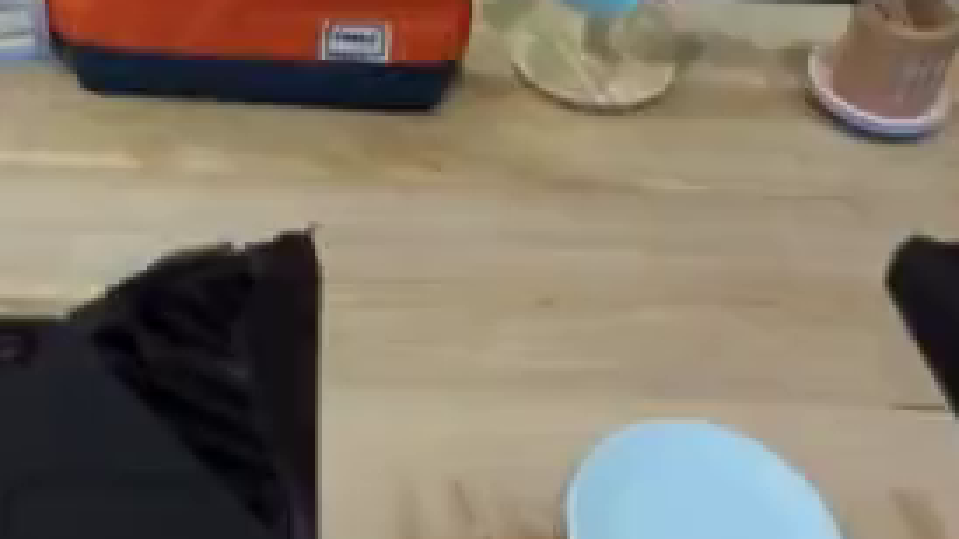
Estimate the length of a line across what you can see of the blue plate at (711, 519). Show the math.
Real size ~ 11.2 cm
Edges: (568, 519), (831, 519)
Apparent size = 831 - 568 = 263 px
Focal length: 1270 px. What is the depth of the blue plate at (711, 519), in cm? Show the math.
Distance = focal length * real size / apparent size = 1270 * 11.2 / 263 = 54.1 cm
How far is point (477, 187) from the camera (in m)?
0.680
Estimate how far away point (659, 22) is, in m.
0.783
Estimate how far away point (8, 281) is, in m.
0.616
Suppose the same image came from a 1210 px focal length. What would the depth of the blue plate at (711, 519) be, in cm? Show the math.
Distance = focal length * real size / apparent size = 1210 * 11.2 / 263 = 51.5 cm
